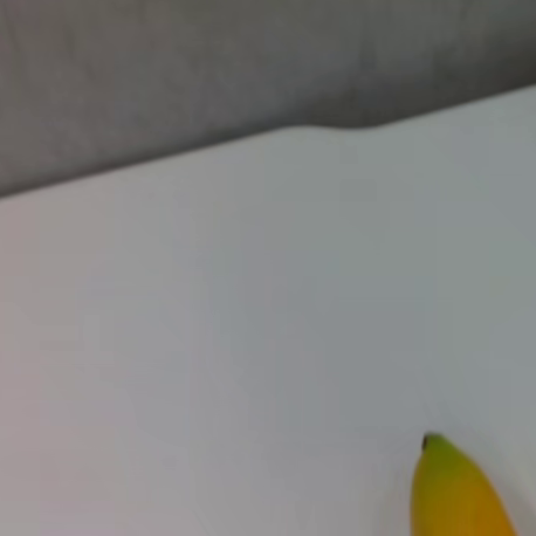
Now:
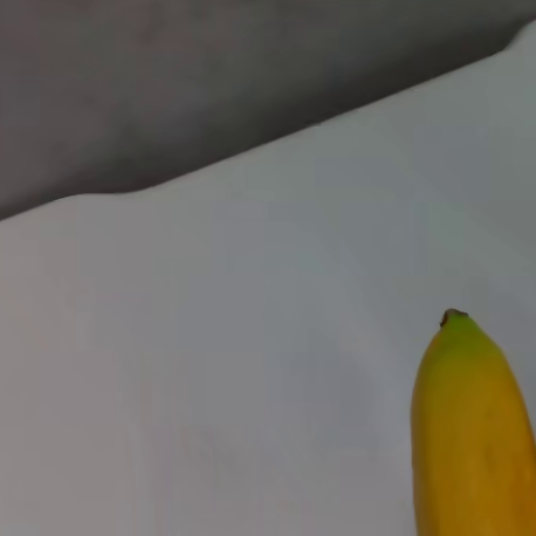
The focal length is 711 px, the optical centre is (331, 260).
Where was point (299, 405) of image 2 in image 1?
[518, 401]
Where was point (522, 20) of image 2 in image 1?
out of view
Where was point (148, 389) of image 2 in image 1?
[341, 351]
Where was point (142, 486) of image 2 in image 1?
[327, 459]
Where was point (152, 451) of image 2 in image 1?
[341, 422]
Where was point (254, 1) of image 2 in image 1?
out of view
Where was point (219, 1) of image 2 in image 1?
out of view
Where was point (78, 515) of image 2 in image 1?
[254, 478]
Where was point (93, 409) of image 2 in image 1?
[279, 363]
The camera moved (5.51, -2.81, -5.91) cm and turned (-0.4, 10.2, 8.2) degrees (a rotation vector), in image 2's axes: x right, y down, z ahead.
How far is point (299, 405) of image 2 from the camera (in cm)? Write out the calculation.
Same point in image 1: (518, 401)
Lens distortion: small
Corrected for the turn = (518, 401) rotated by (0.4, -10.2, -8.2) degrees = (405, 373)
Parallax in x = 405 − 299 = 106 px
Pixels from centre = 405 − 331 = 74 px
Depth = (focal length × move right − pixels from centre × move ahead) ÷ parallax = (711 × 5.51 − 74 × (-5.91)) ÷ 106 = (3917.61 − (-437.34)) ÷ 106 = 4354.95 ÷ 106 = 41.1 cm
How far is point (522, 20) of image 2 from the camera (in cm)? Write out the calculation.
Same point in image 1: out of view, so can't triangulate
Depth ≈ 58.6 cm
